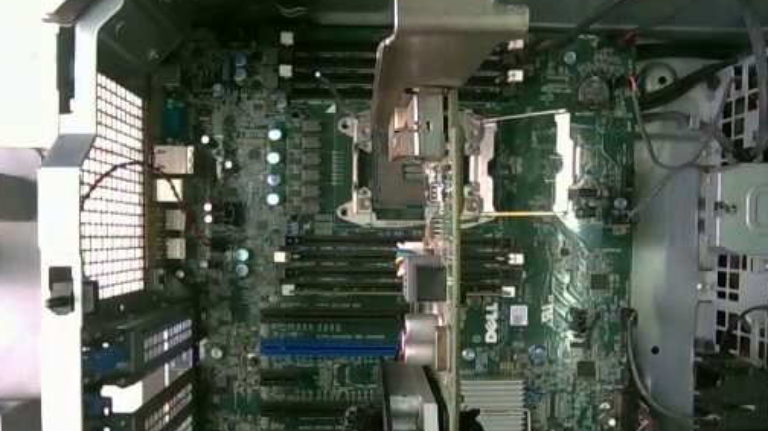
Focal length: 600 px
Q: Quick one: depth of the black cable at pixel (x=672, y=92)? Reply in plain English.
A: 406 mm.
